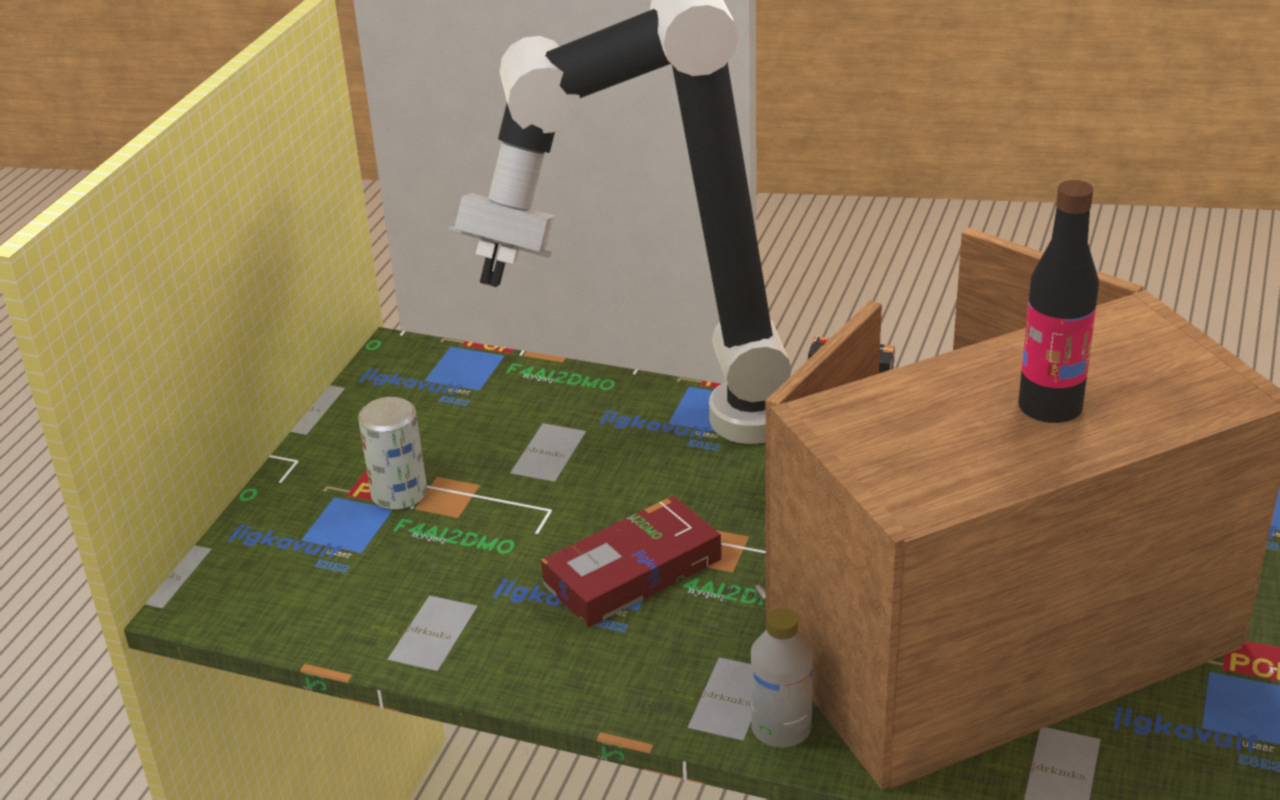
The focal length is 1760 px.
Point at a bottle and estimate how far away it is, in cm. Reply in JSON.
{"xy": [781, 682], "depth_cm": 168.1}
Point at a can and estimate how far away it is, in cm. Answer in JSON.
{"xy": [393, 453], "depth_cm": 200.9}
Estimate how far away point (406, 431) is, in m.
2.003
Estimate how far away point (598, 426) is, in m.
2.181
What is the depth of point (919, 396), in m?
1.677
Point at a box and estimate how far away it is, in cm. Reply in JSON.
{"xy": [631, 560], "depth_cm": 191.3}
